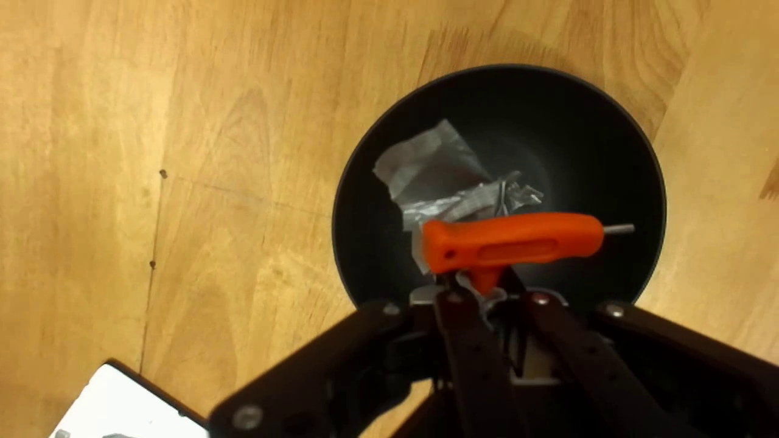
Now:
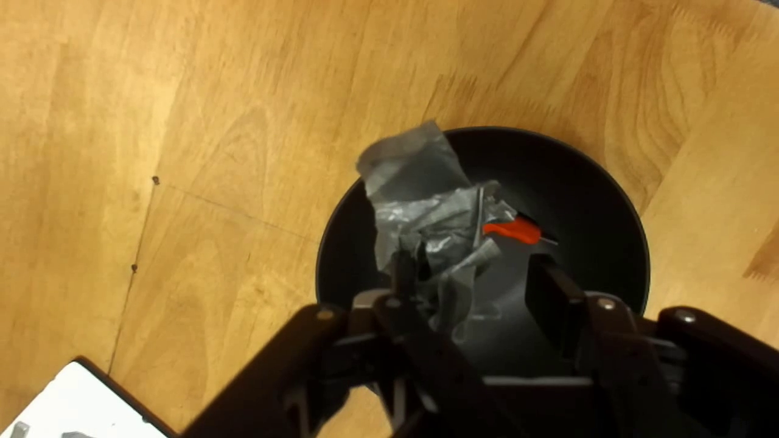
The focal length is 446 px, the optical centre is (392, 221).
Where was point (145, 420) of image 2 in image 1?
[181, 414]
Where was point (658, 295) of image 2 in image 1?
[676, 227]
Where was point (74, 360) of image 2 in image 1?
[105, 363]
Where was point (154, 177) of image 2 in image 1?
[162, 171]
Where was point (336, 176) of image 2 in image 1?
[340, 147]
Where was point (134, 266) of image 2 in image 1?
[152, 262]
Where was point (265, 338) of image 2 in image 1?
[289, 319]
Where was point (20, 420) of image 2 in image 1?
[61, 428]
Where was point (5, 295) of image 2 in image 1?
[31, 307]
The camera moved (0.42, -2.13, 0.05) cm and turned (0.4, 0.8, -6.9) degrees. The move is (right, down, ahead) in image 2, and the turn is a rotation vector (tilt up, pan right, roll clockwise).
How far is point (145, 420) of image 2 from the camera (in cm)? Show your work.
In image 1: (181, 414)
Lens distortion: small
Without the rotation = (181, 414) rotated by (-0.4, -0.8, 6.9) degrees = (151, 392)
Parallax in y = 392 - 420 = -28 px
Pixels from centre = 392 - 221 = 171 px
Depth = (focal length × move down - pixels from centre × move ahead) / parallax = (446 × (-2.13) - 171 × 0.05) / (-28) = (-949.98 - 8.55) / (-28) = -958.53 / (-28) = 34.2 cm
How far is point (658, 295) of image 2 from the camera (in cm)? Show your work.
In image 1: (676, 227)
Lens distortion: small
Without the rotation = (676, 227) rotated by (-0.4, -0.8, 6.9) degrees = (665, 263)
Parallax in y = 263 - 295 = -32 px
Pixels from centre = 263 - 221 = 42 px
Depth = (focal length × move down - pixels from centre × move ahead) / parallax = (446 × (-2.13) - 42 × 0.05) / (-32) = (-949.98 - 2.1) / (-32) = -952.08 / (-32) = 29.8 cm
